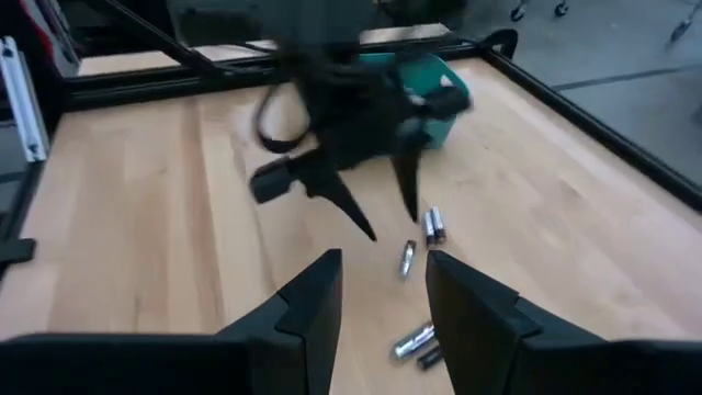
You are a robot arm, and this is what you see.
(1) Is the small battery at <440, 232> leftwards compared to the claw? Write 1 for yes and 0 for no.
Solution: 0
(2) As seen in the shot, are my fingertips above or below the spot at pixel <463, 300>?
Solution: Above.
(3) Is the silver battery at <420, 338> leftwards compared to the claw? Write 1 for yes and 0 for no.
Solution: 0
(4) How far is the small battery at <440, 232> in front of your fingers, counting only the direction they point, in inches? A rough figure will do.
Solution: Around 9 in.
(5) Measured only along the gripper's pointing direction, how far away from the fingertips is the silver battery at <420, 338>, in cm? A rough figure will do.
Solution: Around 13 cm.
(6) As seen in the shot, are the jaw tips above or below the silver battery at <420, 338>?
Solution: Above.
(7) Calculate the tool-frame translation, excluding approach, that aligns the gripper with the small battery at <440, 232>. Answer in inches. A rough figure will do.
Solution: 3 in right, 4 in down.
